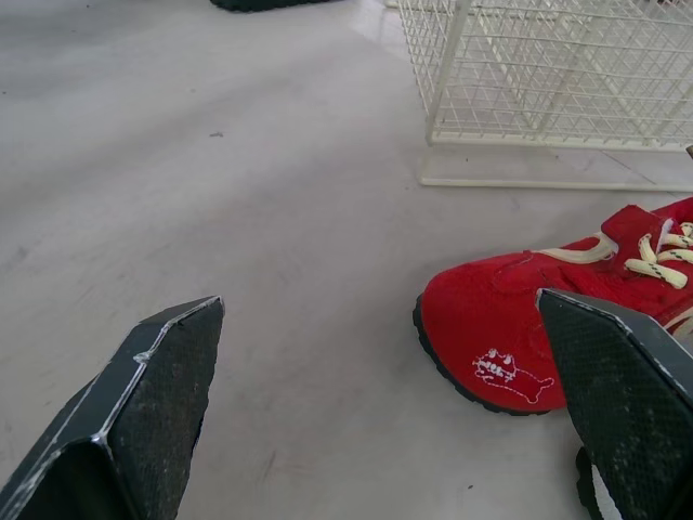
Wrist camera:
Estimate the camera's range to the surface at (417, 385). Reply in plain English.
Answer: The surface at (417, 385) appears at a camera distance of 17.4 cm.
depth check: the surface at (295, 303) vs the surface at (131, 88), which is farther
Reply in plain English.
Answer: Seen from the camera, of the surface at (295, 303) and the surface at (131, 88) the further one is the surface at (131, 88).
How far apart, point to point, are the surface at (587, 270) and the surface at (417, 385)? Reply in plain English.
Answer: From the surface at (587, 270) to the surface at (417, 385) it is 8.0 cm.
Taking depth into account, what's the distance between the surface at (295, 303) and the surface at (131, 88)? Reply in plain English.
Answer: From the surface at (295, 303) to the surface at (131, 88) it is 19.5 cm.
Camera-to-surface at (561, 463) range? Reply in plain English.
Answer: The surface at (561, 463) appears at a camera distance of 15.9 cm.
